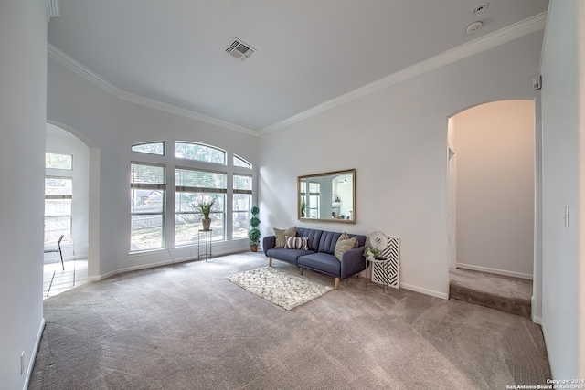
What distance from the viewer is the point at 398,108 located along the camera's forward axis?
3.58 meters

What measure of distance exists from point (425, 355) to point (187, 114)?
573 cm

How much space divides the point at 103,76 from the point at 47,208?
362 cm

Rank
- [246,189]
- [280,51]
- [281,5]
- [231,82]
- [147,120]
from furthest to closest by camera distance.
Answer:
[246,189]
[147,120]
[231,82]
[280,51]
[281,5]

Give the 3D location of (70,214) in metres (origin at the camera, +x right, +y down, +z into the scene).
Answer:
(-5.29, 0.46, 5.29)

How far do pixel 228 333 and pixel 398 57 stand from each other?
412 centimetres

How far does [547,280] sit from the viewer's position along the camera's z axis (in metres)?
1.92

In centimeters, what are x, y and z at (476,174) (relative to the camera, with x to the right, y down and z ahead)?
(329, -36, 396)

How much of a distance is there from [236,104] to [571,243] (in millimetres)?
4882

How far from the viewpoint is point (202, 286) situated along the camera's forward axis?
3578 mm

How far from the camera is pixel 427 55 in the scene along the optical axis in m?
3.10

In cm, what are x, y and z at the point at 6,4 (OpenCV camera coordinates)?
(-154, -103, 120)

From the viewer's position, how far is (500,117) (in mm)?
3738

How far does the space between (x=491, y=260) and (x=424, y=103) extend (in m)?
2.91

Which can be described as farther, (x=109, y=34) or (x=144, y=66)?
(x=144, y=66)

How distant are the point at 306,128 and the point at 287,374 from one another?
4.43m

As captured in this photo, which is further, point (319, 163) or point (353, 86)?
point (319, 163)

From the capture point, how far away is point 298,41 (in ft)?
9.21

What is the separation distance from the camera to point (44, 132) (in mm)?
2250

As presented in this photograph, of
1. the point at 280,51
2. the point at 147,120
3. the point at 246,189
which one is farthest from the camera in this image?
the point at 246,189

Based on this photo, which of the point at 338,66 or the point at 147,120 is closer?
the point at 338,66

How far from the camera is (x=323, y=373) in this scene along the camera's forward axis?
5.85ft

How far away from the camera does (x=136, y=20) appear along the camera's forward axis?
8.20ft
